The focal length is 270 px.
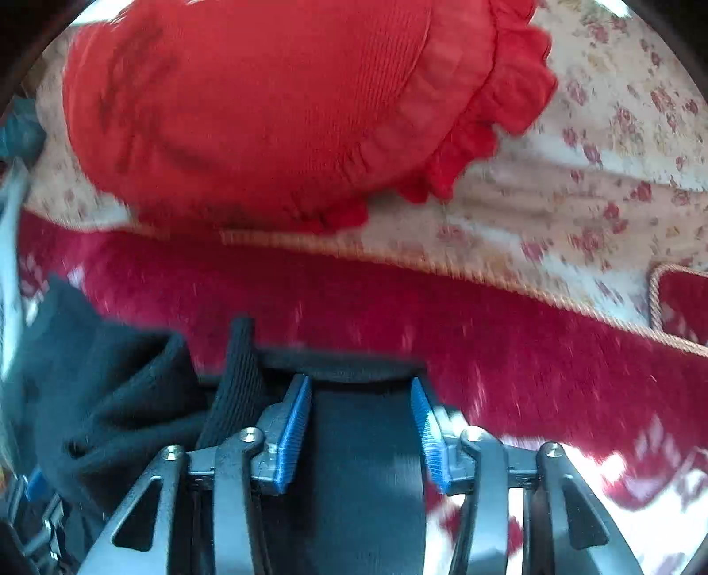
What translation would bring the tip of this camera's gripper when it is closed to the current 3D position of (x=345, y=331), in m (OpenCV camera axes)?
(-0.006, -0.027, 0.006)

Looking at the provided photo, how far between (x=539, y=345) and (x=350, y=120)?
6.19 inches

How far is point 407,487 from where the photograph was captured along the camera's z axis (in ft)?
0.297

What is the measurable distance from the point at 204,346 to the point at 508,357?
16.6cm

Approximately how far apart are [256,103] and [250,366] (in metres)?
0.126

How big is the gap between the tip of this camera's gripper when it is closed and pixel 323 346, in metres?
0.027

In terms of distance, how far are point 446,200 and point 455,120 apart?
0.091 metres

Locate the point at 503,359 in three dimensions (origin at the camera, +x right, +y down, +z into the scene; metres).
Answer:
(0.076, 0.024, 0.126)

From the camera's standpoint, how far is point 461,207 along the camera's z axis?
20.4 cm

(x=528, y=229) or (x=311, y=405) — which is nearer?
(x=311, y=405)

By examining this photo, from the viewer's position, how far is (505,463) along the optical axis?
5.9 cm

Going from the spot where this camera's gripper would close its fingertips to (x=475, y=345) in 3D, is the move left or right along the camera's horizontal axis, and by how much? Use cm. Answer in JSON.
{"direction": "right", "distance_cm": 6.0}

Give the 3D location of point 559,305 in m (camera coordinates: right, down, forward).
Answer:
(0.133, -0.005, 0.142)

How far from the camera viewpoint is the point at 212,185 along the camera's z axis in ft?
0.477

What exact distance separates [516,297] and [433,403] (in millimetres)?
95

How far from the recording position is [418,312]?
0.139 metres

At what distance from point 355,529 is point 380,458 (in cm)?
3.2

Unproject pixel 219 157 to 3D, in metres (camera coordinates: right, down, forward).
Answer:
(-0.081, -0.092, 0.127)

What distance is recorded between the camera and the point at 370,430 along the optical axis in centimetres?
10.5

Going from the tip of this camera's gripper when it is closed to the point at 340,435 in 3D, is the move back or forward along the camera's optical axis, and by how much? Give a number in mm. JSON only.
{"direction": "back", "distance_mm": 25}

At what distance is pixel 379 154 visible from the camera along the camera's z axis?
0.436 feet

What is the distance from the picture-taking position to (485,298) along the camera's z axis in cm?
14.2

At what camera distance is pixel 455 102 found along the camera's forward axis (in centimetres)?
10.0

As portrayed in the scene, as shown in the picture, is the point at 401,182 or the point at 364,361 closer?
the point at 364,361

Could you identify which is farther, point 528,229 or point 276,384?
point 528,229

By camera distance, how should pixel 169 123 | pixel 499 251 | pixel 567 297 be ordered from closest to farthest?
1. pixel 169 123
2. pixel 567 297
3. pixel 499 251

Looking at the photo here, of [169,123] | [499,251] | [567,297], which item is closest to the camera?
[169,123]
